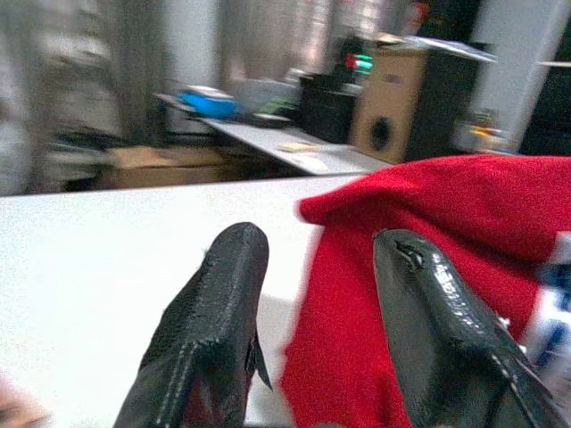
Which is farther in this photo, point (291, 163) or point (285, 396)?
point (291, 163)

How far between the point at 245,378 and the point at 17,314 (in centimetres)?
40.4

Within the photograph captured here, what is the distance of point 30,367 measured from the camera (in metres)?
0.305

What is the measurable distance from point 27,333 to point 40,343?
23 millimetres

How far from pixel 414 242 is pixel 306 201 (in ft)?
0.573

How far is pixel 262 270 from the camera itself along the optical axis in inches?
3.54

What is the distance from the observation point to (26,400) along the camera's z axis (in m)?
0.276

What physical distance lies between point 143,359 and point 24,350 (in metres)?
0.350

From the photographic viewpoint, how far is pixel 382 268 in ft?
0.297

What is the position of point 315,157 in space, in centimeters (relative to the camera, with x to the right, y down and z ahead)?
(7.8, -16.2, 102.7)

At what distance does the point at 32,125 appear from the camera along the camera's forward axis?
105.2cm

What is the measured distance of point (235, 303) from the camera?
2.57 inches

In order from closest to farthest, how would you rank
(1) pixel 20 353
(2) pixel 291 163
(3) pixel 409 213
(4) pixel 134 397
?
(4) pixel 134 397, (3) pixel 409 213, (1) pixel 20 353, (2) pixel 291 163

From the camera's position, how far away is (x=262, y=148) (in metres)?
1.043

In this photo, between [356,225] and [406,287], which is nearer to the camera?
[406,287]

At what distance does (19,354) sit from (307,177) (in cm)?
68.8

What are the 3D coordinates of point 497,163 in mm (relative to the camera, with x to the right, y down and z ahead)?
(115, -28, 198)

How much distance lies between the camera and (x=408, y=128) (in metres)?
1.016

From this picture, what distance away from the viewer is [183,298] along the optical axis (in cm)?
6.9

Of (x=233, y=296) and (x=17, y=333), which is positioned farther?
(x=17, y=333)

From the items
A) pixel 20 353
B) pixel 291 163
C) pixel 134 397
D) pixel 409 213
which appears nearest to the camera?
pixel 134 397

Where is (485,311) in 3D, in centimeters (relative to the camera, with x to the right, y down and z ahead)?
(3.5, 1.7, 6.3)

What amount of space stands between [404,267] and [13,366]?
0.363 meters
